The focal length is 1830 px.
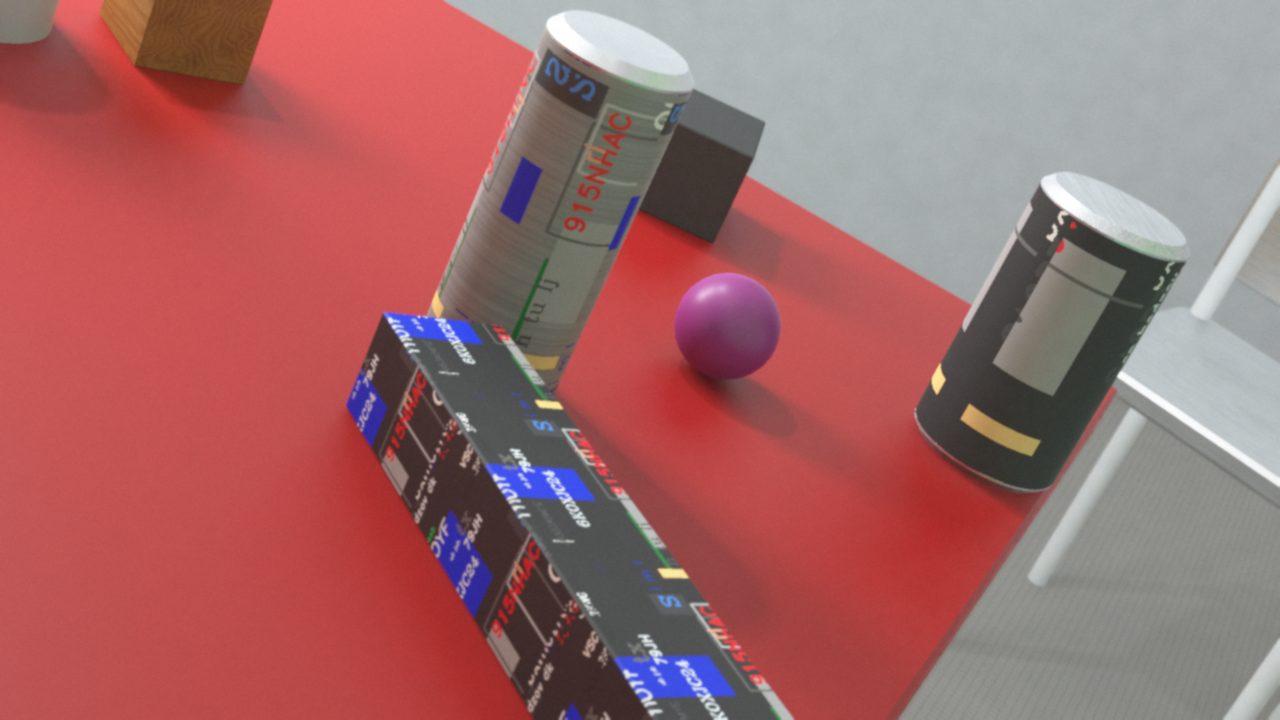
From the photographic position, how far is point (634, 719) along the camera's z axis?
0.462m

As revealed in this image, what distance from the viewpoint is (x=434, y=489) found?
551mm

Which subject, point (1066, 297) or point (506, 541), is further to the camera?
point (1066, 297)

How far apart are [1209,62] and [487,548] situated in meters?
2.998

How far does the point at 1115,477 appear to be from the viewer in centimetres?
313.5

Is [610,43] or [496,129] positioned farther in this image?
[496,129]

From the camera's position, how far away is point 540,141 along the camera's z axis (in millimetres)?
600

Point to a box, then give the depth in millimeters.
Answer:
(703, 166), 860 millimeters

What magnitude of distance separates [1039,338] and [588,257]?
0.695 ft

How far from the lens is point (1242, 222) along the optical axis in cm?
242.6

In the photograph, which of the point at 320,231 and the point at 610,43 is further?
the point at 320,231

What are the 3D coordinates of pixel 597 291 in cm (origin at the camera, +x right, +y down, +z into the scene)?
(-1.5, -2.4, 63.5)

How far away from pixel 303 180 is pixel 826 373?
0.237 m

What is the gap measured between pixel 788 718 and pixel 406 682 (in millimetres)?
102

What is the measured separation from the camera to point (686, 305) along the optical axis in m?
0.726

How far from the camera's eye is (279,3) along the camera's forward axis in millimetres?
919

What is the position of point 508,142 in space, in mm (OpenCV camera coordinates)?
(-44, -72, 611)

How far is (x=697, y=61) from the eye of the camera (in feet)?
10.483
